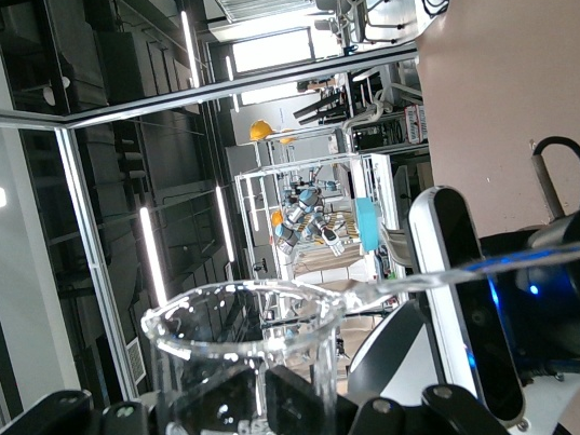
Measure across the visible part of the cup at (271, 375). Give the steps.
Physical span ≈ 4.5 cm
Opposite edges: (156, 375), (335, 375)
Span in pixels = 335 - 156 = 179 px
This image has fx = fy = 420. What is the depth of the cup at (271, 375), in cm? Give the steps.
Distance = focal length · physical span / span in pixels = 420 · 4.5 / 179 = 10.6 cm
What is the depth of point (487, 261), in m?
0.18
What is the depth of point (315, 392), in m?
0.10
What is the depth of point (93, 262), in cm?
139.0
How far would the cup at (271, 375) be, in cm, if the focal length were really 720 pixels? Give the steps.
Distance = focal length · physical span / span in pixels = 720 · 4.5 / 179 = 18.1 cm
